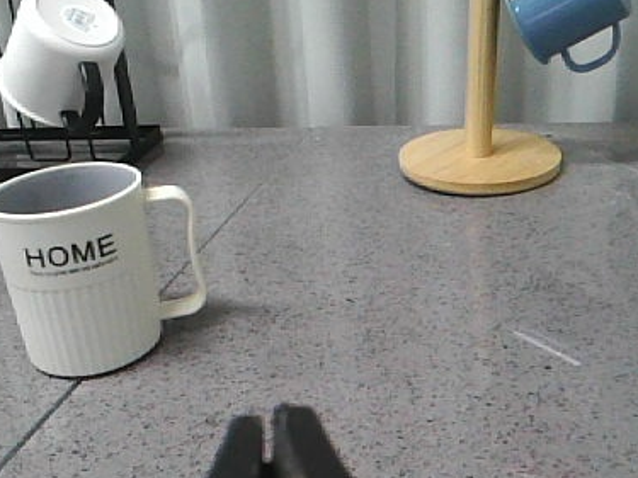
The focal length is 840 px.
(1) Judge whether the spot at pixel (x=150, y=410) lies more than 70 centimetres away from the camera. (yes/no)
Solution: No.
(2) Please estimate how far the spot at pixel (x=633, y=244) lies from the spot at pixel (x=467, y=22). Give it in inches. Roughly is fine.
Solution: 12
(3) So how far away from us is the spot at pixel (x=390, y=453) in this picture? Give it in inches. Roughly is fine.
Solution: 15
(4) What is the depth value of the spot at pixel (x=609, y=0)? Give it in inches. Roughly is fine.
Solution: 23
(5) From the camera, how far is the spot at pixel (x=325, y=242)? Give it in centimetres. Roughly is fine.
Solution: 58
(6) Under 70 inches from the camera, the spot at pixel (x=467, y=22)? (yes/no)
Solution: Yes.
